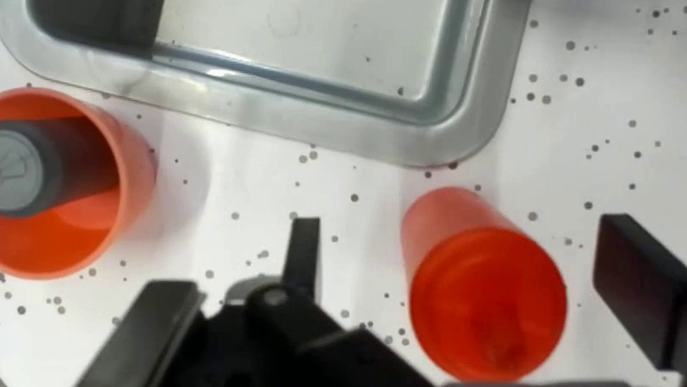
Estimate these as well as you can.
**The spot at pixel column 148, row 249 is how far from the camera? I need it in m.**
I'd say 0.230 m.

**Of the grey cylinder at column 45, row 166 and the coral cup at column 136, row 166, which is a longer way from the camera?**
The more distant is the coral cup.

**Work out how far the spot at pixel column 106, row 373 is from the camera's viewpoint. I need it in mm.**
Roughly 90 mm from the viewpoint.

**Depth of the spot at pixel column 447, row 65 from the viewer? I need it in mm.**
266 mm or so.

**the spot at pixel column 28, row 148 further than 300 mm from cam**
No

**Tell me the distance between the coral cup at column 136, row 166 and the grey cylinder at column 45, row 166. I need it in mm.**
That's roughly 33 mm.

